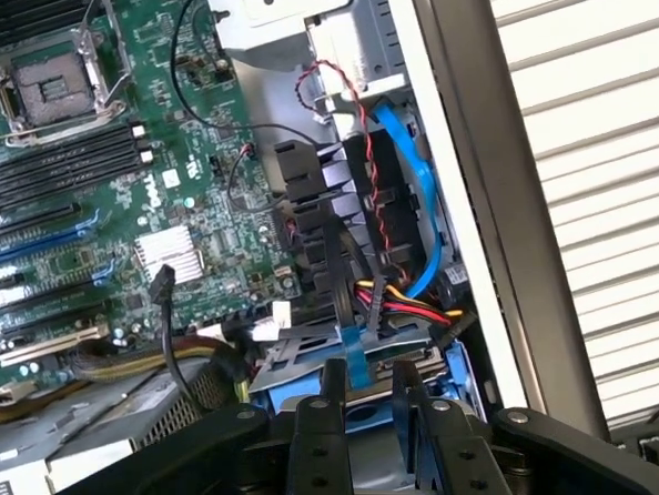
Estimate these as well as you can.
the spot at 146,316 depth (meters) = 0.37
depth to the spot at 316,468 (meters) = 0.08
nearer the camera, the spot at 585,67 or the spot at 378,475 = spot at 378,475
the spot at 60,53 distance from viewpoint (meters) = 0.35
